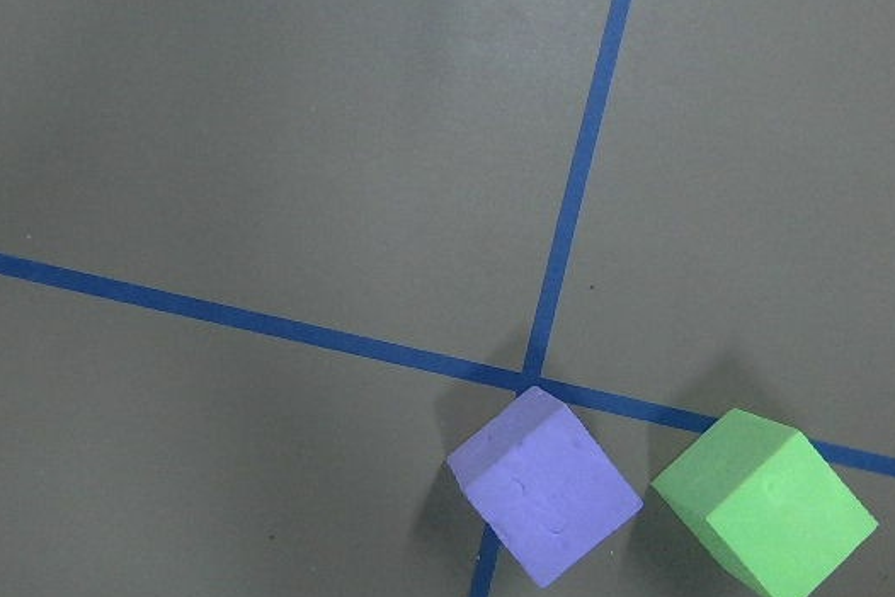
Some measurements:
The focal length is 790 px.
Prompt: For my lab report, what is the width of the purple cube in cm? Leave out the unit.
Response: 5.9

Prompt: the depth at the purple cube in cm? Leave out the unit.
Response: 34.8

